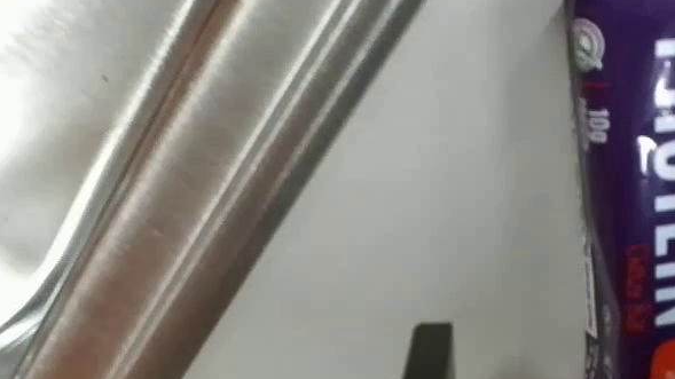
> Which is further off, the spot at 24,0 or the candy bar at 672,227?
the spot at 24,0
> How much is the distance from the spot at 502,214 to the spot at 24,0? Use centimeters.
about 21.2 cm
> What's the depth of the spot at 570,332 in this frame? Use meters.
about 0.188 m
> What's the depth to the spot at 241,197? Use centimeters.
about 19.9 cm
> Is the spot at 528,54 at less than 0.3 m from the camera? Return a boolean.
true
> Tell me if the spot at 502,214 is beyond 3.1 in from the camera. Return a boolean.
true
